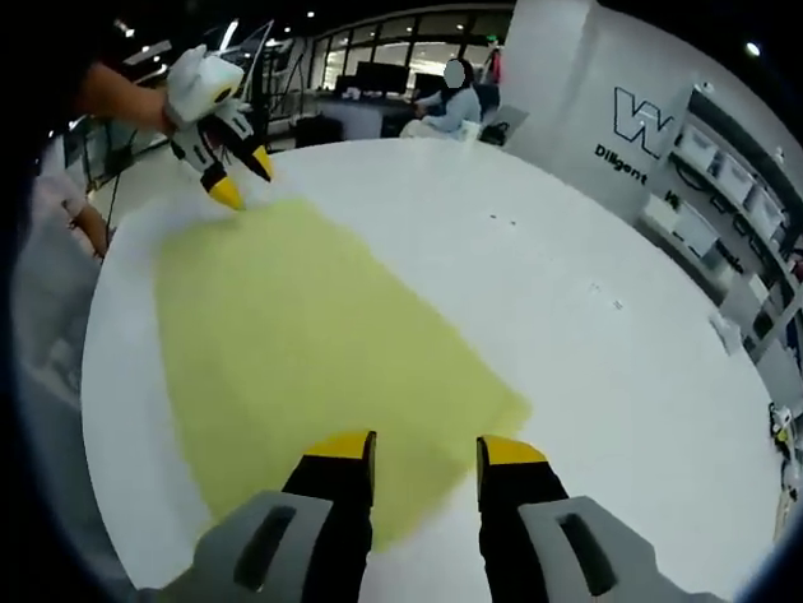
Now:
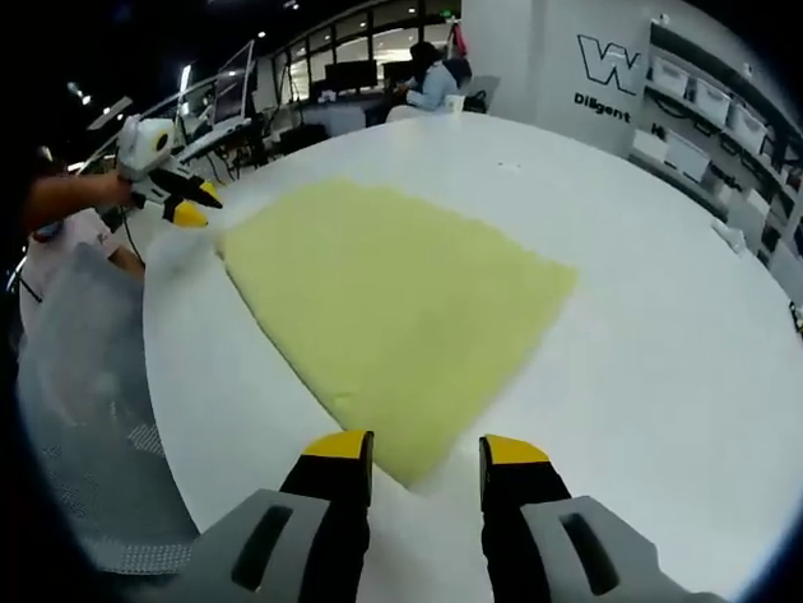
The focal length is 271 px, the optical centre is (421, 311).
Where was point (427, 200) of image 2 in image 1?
[387, 256]
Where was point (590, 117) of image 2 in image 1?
[607, 172]
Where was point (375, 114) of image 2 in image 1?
[392, 122]
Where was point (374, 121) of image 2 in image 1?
[388, 130]
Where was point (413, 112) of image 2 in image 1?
[428, 132]
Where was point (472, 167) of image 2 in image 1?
[460, 215]
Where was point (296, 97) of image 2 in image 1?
[325, 85]
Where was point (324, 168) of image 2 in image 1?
[299, 181]
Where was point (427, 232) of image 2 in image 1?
[368, 308]
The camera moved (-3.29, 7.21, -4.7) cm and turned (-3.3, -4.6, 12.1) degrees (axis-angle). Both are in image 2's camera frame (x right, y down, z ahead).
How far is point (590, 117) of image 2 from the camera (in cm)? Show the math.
Match in image 1: (607, 172)
Lens distortion: too large to triangulate
Estimated depth ≈ 154.8 cm
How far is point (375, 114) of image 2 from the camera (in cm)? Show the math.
Match in image 1: (392, 122)
Lens distortion: too large to triangulate
Estimated depth ≈ 171.7 cm
